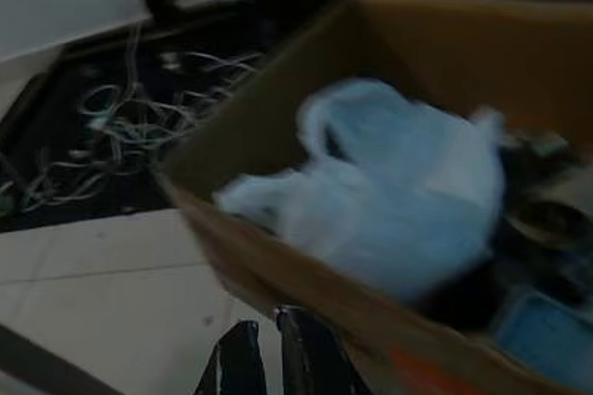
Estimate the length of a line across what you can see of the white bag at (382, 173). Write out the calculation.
Real span ≈ 17.5 cm
Edges: (300, 132), (492, 228)
Span in the image = √((492 - 300)² + (228 - 132)²) = 215 px
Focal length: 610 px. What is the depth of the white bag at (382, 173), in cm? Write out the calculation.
Depth = focal length · real span / span in the image = 610 · 17.5 / 215 = 49.7 cm
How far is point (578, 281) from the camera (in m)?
0.428
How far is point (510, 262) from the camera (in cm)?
46.1
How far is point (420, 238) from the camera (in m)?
0.451
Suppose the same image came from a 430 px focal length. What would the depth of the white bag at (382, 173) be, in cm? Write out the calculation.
Depth = focal length · real span / span in the image = 430 · 17.5 / 215 = 35.0 cm
